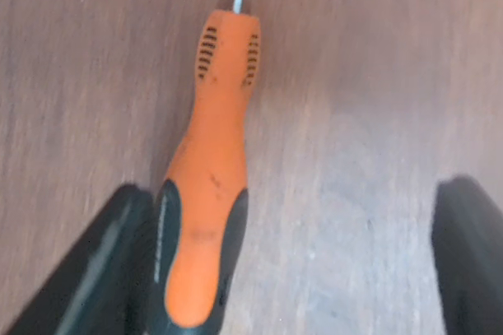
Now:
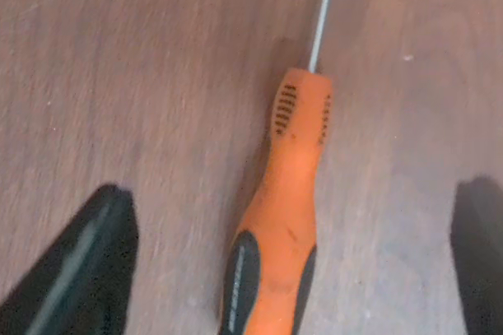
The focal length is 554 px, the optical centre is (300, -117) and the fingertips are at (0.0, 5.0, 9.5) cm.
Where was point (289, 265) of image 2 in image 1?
[213, 211]
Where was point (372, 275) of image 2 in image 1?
[315, 215]
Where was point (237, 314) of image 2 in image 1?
[161, 264]
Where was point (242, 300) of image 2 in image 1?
[165, 251]
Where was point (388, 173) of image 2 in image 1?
[328, 112]
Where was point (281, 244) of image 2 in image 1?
[203, 191]
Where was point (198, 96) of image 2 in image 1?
[121, 46]
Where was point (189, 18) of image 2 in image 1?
out of view
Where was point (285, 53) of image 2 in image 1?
out of view
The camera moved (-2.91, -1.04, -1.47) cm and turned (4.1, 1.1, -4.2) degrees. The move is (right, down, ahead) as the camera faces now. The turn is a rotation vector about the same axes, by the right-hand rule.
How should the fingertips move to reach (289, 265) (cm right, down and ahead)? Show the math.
In image 1: (213, 211)
Lens distortion: small
With the camera's turn undone = (213, 211) rotated by (-4.1, -1.1, 4.2) degrees = (171, 260)
Shift in x = 171 - 289 = -118 px
Pixels from centre = 171 - 300 = -129 px
Depth = (focal length * move right - pixels from centre * move ahead) / shift = (554 * (-2.91) - (-129) * (-1.47)) / (-118) = (-1612.14 - 189.63) / (-118) = -1801.77 / (-118) = 15.3 cm
Right of the camera: about -0.3 cm
Down from the camera: about 9.9 cm
From the fingertips = (right, down, depth) - fingertips = (-0.3, 9.9, 15.3) - (0.0, 5.0, 9.5) = (-0.3, 4.9, 5.8) cm
Between the fingers? no
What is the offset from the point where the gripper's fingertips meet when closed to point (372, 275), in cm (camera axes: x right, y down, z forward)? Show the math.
In image 1: (315, 215)
Lens distortion: small
With the camera's turn undone = (315, 215) rotated by (-4.1, -1.1, 4.2) degrees = (278, 271)
Shift in x = 278 - 372 = -94 px
Pixels from centre = 278 - 300 = -22 px
Depth = (focal length * move right - pixels from centre * move ahead) / shift = (554 * (-2.91) - (-22) * (-1.47)) / (-94) = (-1612.14 - 32.34) / (-94) = -1644.48 / (-94) = 17.5 cm
Right of the camera: about 2.3 cm
Down from the camera: about 11.6 cm
From the fingertips = (right, down, depth) - fingertips = (2.3, 11.6, 17.5) - (0.0, 5.0, 9.5) = (2.3, 6.6, 8.0) cm
Between the fingers? no
